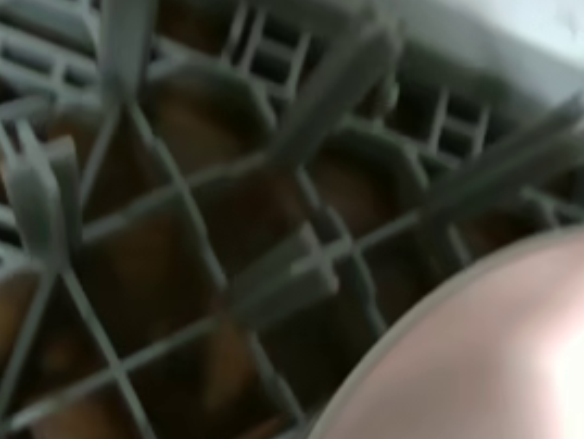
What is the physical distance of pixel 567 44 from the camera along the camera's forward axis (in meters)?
0.23

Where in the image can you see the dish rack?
(66,214)

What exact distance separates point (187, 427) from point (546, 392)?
0.10 metres

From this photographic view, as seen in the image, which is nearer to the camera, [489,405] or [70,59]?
[489,405]

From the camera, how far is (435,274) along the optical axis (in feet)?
0.75

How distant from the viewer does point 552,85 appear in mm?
238

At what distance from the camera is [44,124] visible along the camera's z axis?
199 millimetres

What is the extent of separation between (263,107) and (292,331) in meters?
0.07

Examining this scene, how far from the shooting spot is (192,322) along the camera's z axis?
199mm

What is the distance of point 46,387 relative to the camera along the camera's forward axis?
185mm

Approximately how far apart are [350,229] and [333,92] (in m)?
0.07

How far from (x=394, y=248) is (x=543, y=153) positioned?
0.07m

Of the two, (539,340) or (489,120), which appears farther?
(489,120)

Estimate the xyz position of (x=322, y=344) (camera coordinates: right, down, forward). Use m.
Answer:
(0.009, 0.038, 0.211)

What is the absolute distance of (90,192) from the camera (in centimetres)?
19.8

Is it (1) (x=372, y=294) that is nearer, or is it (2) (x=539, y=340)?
(2) (x=539, y=340)

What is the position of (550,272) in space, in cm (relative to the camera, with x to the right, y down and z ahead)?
(4.0, 0.8, 10.9)

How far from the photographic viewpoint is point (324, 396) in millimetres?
206
